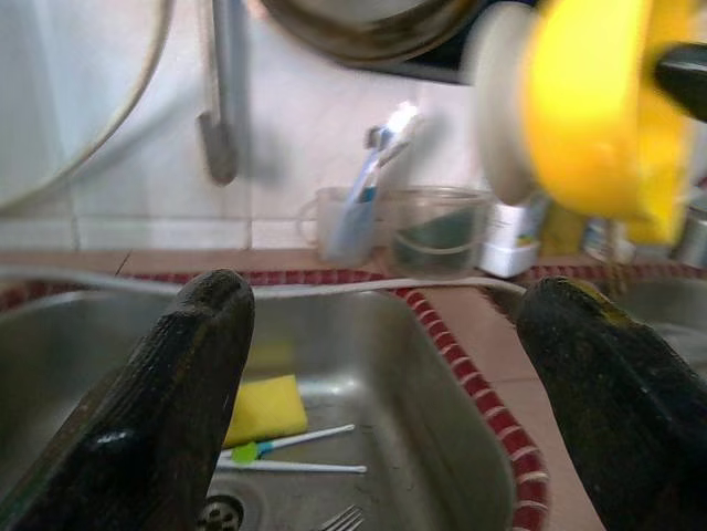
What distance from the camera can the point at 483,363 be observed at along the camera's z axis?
0.366 metres

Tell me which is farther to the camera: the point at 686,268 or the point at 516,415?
the point at 686,268

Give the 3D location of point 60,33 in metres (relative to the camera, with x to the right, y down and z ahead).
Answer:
(-0.275, -0.215, 0.415)

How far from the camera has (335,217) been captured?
0.485 metres

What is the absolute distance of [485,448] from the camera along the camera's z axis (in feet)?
1.021

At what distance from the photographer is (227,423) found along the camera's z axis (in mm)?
85

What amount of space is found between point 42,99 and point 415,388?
0.458 m

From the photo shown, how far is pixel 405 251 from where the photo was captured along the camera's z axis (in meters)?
0.467

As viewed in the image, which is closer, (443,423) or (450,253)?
(443,423)

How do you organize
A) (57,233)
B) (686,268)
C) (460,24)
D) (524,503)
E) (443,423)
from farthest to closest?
1. (686,268)
2. (57,233)
3. (460,24)
4. (443,423)
5. (524,503)

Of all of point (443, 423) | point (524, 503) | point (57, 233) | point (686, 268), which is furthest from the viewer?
point (686, 268)

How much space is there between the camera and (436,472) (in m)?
0.385

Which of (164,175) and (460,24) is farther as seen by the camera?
(164,175)

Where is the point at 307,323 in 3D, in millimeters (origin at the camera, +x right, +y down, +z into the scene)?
(-52, 65, 486)

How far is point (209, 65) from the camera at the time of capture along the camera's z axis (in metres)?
0.426

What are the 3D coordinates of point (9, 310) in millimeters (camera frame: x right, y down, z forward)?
(-305, 41, 392)

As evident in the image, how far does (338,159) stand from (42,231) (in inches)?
13.02

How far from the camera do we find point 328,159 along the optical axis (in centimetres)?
51.8

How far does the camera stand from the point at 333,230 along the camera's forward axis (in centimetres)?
49.0

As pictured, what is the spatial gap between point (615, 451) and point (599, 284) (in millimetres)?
567

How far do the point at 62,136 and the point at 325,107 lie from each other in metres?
0.269

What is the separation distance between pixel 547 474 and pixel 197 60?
465 mm

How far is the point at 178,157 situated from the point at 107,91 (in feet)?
0.289
